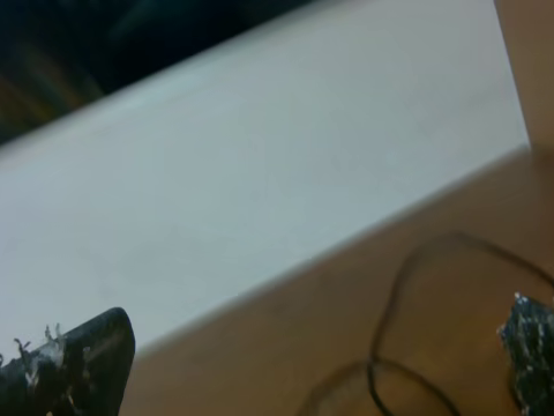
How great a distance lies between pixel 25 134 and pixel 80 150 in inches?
3.44

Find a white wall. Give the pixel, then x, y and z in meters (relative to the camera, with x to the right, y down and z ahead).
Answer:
(231, 173), at (-0.069, -0.053, 0.590)

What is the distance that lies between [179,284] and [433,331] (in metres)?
0.401

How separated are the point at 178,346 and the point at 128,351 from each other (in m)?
0.545

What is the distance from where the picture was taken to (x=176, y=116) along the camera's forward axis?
22.16 inches

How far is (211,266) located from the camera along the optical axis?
620 mm

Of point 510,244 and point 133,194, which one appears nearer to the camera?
point 510,244

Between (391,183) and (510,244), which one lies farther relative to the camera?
(391,183)

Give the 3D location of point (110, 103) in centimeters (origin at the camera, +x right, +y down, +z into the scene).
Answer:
(-23.6, -14.9, 55.2)

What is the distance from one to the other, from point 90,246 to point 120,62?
0.283 metres

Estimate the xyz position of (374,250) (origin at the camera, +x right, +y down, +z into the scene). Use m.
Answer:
(0.154, 0.066, 0.579)

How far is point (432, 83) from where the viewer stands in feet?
1.966

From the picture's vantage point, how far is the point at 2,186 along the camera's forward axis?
1.824 ft

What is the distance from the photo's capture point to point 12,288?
1.927 ft

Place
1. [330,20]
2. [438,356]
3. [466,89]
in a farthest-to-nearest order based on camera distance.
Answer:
[466,89] → [330,20] → [438,356]

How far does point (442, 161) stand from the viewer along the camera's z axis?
2.076 ft

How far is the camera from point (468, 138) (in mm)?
629

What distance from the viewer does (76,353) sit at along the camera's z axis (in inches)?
3.09
